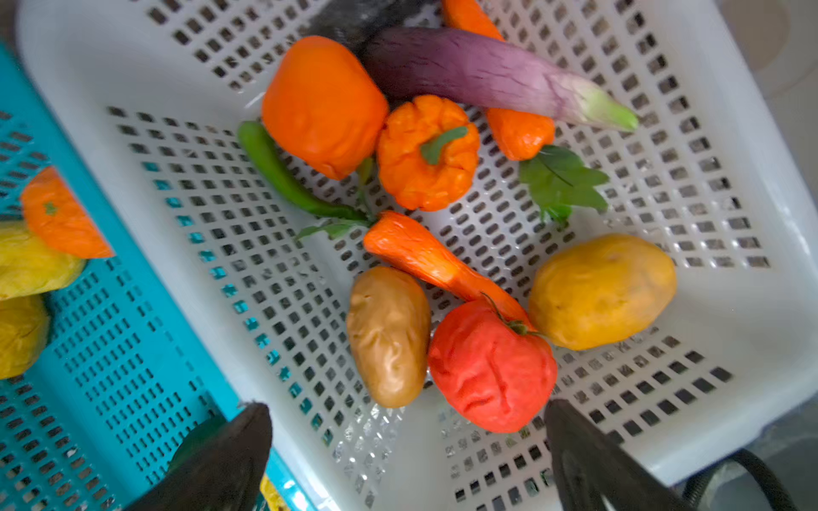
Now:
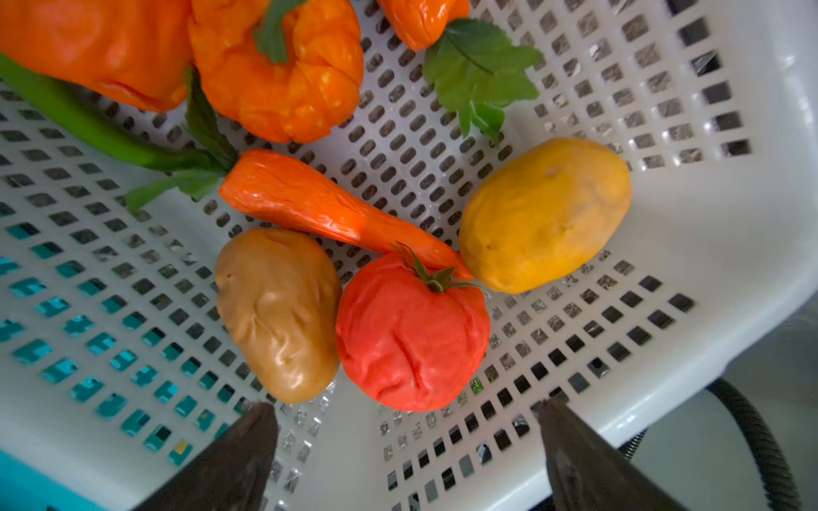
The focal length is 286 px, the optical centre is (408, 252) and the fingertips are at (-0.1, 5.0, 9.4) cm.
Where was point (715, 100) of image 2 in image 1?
[738, 227]
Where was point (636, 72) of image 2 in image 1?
[679, 199]
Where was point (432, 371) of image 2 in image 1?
[515, 393]
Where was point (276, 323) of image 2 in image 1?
[395, 337]
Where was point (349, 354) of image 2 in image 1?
[447, 370]
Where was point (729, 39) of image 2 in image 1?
[745, 193]
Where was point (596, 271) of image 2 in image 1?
[646, 341]
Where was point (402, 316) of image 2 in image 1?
[495, 346]
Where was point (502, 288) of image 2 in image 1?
[566, 342]
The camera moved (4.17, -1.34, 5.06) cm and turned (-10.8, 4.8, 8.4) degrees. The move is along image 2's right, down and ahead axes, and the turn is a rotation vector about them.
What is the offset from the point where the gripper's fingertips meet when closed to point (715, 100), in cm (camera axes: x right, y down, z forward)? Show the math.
Match in image 1: (738, 227)
Lens distortion: small, but non-square pixels can throw off triangulation
Estimated depth ≈ 9.9 cm
Right of the camera ≈ 10.6 cm
Down from the camera ≈ -5.0 cm
From the fingertips = (right, down, depth) − fingertips = (10.6, -5.0, 9.9) − (-0.1, 5.0, 9.4) = (10.7, -10.0, 0.5) cm
Between the fingers? no
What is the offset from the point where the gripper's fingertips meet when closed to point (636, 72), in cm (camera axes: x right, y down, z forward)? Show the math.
Match in image 1: (679, 199)
Lens distortion: small, but non-square pixels can throw off triangulation
Estimated depth ≈ 11.2 cm
Right of the camera ≈ 8.9 cm
Down from the camera ≈ -6.6 cm
From the fingertips = (right, down, depth) − fingertips = (8.9, -6.6, 11.2) − (-0.1, 5.0, 9.4) = (9.0, -11.6, 1.8) cm
Between the fingers? no
